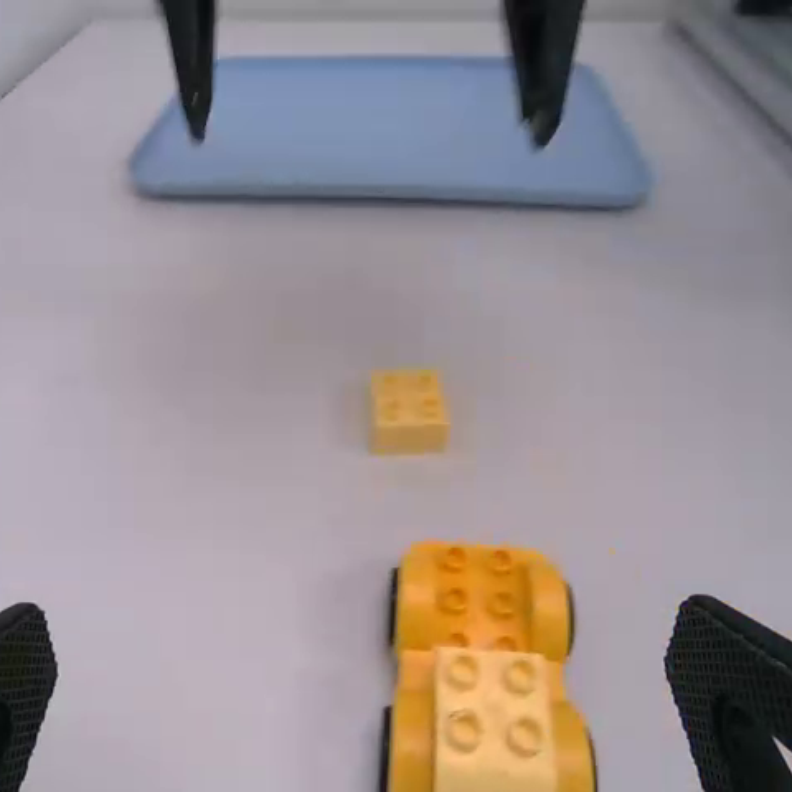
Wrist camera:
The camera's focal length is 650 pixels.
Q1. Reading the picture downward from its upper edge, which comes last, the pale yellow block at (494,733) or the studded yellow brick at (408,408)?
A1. the pale yellow block

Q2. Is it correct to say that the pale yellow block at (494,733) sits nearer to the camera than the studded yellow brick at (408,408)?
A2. yes

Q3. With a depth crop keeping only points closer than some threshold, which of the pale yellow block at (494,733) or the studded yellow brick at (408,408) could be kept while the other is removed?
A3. the pale yellow block

